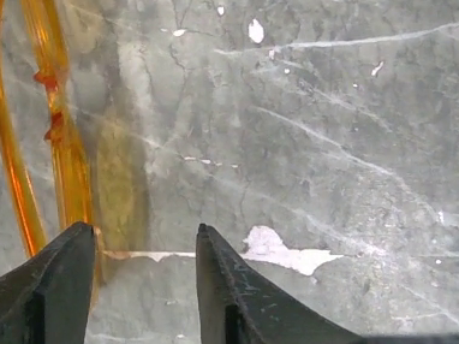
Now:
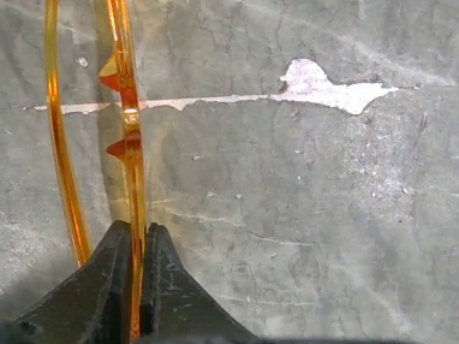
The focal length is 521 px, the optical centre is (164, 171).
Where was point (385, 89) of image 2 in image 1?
[332, 255]
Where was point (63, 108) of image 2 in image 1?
hidden
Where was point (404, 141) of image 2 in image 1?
[349, 301]
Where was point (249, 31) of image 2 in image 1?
[218, 200]
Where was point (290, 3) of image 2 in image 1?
[252, 179]
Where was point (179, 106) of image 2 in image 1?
[156, 258]
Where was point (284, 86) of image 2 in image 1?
[246, 247]
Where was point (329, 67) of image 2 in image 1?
[284, 234]
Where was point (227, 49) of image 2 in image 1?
[199, 214]
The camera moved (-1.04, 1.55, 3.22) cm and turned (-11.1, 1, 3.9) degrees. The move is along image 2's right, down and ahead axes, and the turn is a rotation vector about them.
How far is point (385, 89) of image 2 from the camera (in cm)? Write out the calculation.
Same point in image 1: (332, 255)
Lens distortion: small
With the camera's turn undone = (332, 255) rotated by (11.1, -1, -3.9) degrees = (322, 142)
Disparity in x = 322 - 385 = -63 px
Pixels from centre = 322 - 164 = 158 px
Depth = (focal length * move right - pixels from centre * move ahead) / disparity = (521 * (-1.04) - 158 * 3.22) / (-63) = (-541.84 - 508.76) / (-63) = -1050.6 / (-63) = 16.7 cm
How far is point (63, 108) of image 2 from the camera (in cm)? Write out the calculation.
Same point in image 1: hidden, so can't triangulate
Estimated depth ≈ 17.2 cm
